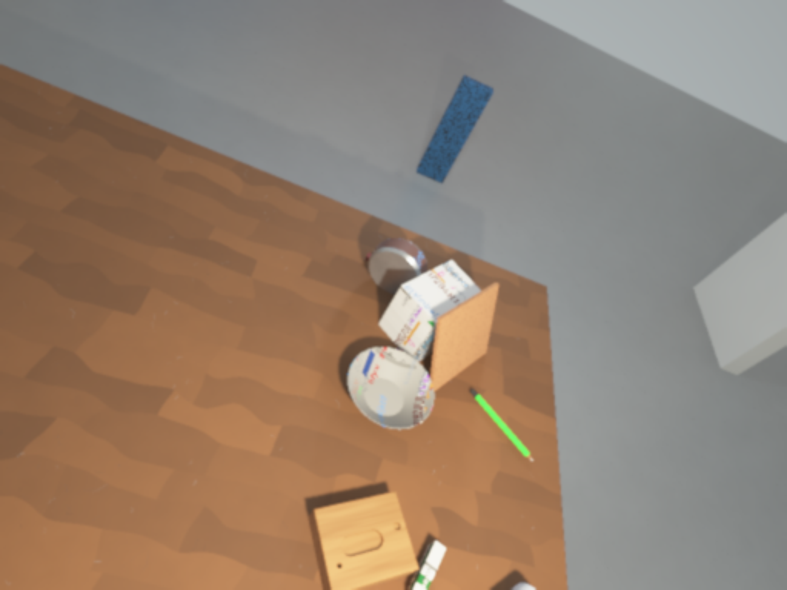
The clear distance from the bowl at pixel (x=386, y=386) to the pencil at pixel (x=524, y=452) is 8 cm.
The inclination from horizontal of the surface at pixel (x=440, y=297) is 0°.
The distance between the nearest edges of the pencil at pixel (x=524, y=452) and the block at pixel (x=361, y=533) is 20 cm.
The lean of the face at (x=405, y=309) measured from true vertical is 0°.
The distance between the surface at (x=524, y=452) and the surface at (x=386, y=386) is 21 cm.
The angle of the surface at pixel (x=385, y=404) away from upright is 89°.
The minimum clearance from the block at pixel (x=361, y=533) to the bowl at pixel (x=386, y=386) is 7 cm.
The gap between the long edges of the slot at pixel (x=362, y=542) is 2 cm.
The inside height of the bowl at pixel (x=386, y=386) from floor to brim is 3 cm.
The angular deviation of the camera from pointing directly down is 45°.
